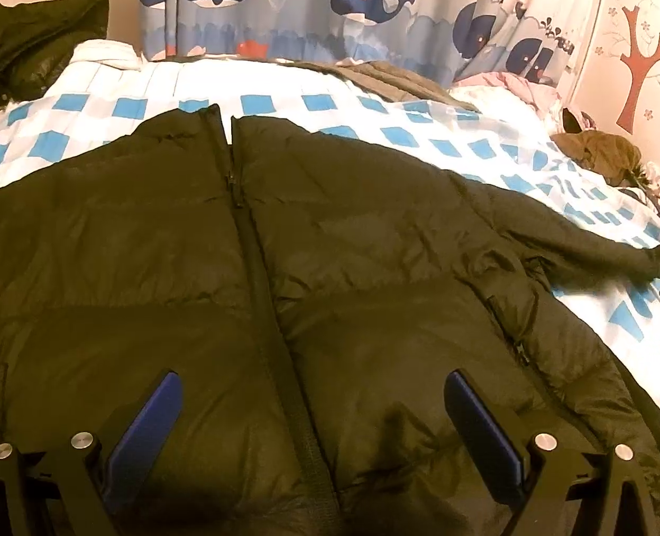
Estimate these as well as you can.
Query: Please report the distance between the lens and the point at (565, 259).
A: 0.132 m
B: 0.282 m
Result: B
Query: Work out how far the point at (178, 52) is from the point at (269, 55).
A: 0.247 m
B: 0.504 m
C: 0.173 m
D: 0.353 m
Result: A
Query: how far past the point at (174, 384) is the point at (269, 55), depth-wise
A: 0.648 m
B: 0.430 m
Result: A
